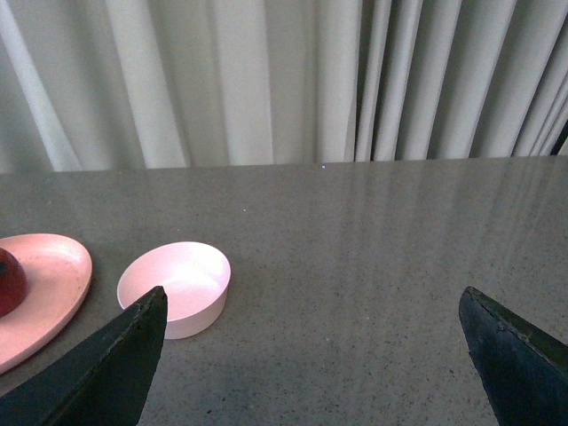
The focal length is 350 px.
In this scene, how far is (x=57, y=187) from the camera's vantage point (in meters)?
0.667

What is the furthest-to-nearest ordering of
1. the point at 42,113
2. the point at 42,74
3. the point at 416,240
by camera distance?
the point at 42,113
the point at 42,74
the point at 416,240

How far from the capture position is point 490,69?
2.027 ft

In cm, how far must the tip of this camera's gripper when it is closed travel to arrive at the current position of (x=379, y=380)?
27.6

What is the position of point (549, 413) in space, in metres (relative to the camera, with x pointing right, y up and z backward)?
(0.054, -0.040, -0.071)

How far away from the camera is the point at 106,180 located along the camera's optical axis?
0.693 m

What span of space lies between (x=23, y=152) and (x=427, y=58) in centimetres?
81.1

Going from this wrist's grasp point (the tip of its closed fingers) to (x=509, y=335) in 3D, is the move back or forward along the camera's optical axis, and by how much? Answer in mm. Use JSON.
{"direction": "back", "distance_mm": 21}

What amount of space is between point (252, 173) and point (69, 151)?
37.4 centimetres

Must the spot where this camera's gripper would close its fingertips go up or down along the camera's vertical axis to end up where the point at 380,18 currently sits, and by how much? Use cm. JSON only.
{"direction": "up", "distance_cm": 34.3}

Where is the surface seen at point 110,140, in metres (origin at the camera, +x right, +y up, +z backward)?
(-0.359, 0.158, -0.725)

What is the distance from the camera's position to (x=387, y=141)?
705mm

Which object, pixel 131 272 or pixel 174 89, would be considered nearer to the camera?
pixel 131 272

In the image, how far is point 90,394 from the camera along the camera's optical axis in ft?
0.217

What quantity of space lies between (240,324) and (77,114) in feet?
1.790

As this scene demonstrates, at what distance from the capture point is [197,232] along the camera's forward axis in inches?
21.17

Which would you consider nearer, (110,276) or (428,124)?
(110,276)

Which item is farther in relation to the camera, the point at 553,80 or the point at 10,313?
the point at 553,80

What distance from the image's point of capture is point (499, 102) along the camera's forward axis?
2.238 feet

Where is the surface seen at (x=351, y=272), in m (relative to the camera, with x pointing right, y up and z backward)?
(0.087, -0.072, -0.456)

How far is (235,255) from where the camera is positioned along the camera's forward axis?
490mm

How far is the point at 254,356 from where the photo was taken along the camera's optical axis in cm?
35.2

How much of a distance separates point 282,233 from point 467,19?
1.564 feet

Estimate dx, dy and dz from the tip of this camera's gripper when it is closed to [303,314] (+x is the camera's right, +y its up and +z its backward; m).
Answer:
(0.014, -0.087, -0.297)

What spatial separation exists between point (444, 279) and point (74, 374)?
0.452m

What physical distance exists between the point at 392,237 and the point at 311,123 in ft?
0.994

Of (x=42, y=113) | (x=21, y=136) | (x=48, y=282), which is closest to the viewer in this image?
(x=48, y=282)
